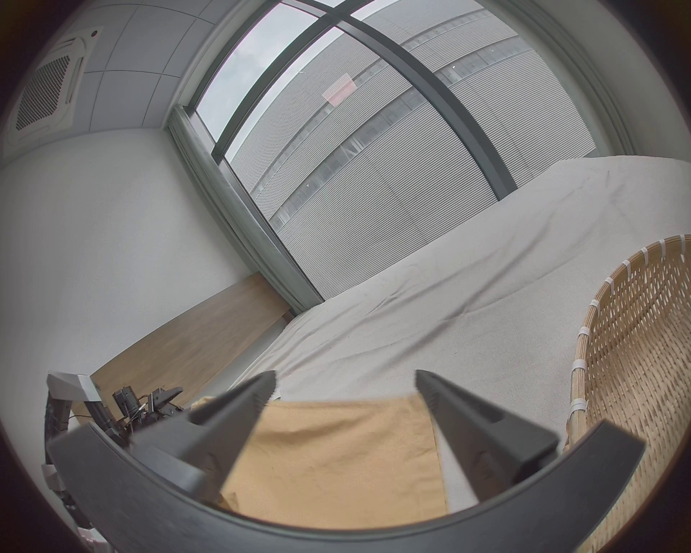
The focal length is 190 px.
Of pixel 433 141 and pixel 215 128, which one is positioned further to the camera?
pixel 215 128

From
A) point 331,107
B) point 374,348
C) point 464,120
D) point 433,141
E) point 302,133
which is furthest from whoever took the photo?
point 302,133

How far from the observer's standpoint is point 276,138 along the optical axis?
3.623ft

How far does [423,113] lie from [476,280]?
101.7 centimetres

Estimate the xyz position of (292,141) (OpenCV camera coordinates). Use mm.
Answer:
(-352, -924, 1078)

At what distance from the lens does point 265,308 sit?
1.27 m

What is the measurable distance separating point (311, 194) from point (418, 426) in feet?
4.18

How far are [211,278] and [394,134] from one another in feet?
4.87

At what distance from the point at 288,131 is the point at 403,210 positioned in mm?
956

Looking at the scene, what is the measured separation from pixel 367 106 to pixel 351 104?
0.10 m

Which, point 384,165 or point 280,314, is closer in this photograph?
point 384,165

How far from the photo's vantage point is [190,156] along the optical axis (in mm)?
1136

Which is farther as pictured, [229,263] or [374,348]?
[229,263]

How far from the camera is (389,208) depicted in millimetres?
1037

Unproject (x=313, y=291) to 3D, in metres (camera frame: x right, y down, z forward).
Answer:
(-0.224, 0.104, 1.352)

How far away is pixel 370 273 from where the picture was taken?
1.21m

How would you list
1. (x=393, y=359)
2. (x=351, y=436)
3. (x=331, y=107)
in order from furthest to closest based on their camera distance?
(x=331, y=107) → (x=393, y=359) → (x=351, y=436)

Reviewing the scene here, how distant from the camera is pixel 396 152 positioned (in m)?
0.91

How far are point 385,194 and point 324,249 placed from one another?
1.790 ft

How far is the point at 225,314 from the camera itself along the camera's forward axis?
103.2cm

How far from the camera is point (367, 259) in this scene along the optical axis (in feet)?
3.90

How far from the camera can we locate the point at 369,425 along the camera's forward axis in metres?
0.21

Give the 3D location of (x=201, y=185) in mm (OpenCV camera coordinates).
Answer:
(-1195, -761, 1223)
